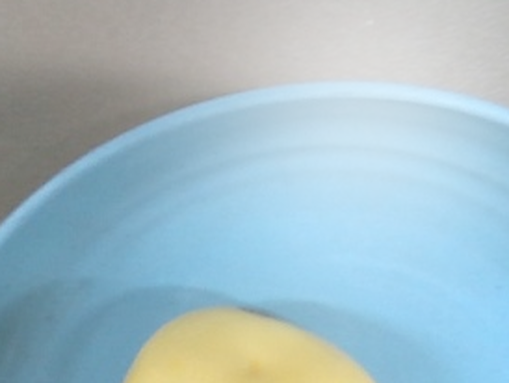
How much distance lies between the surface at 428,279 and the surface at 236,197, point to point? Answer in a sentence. The vector from the surface at 428,279 to the surface at 236,197 has a length of 4.9 cm.
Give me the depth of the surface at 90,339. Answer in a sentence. Looking through the camera, the surface at 90,339 is about 17.2 cm away.
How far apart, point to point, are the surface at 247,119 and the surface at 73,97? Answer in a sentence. In the real scene, the surface at 247,119 and the surface at 73,97 are separated by 4.4 cm, point to point.
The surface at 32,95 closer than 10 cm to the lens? no
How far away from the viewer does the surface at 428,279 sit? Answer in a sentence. The distance from the camera to the surface at 428,279 is 17.0 cm.
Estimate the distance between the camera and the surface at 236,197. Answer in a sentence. Relative to the camera, the surface at 236,197 sits at a depth of 16.8 cm.
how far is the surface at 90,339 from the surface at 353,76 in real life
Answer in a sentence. Between the surface at 353,76 and the surface at 90,339, the distance is 8.9 cm.
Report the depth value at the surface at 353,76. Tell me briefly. The surface at 353,76 is at a depth of 17.2 cm.
